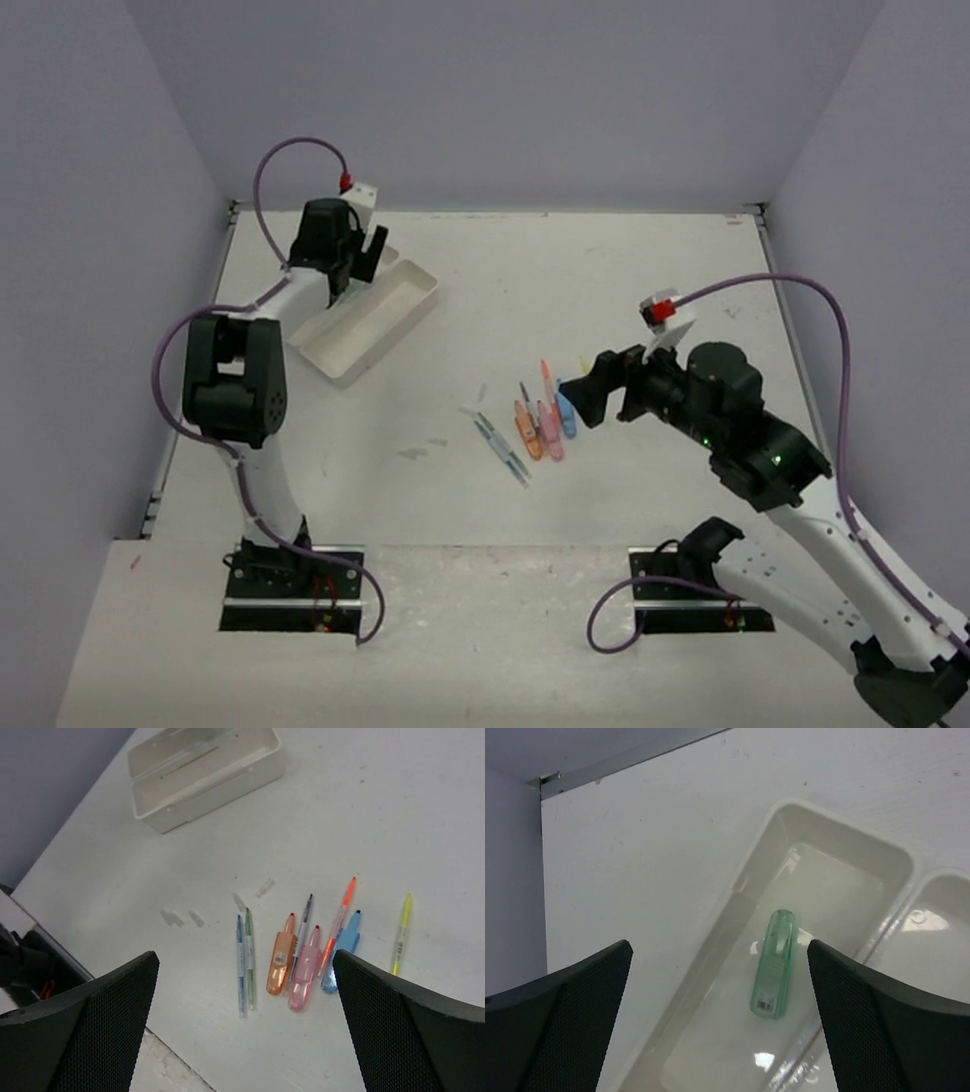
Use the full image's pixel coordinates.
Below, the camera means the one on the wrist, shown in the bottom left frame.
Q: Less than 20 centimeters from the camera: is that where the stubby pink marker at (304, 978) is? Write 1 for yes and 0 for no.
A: 0
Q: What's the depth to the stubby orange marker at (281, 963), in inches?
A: Approximately 15.4 inches.
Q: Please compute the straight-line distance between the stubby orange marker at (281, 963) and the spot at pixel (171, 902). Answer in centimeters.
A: Approximately 21.9 centimeters.
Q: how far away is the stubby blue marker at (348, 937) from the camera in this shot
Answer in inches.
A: Approximately 14.8 inches.
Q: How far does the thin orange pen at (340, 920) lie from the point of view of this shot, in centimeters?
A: Approximately 39.2 centimeters.
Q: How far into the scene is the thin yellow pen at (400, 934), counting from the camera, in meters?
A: Approximately 0.362 meters.
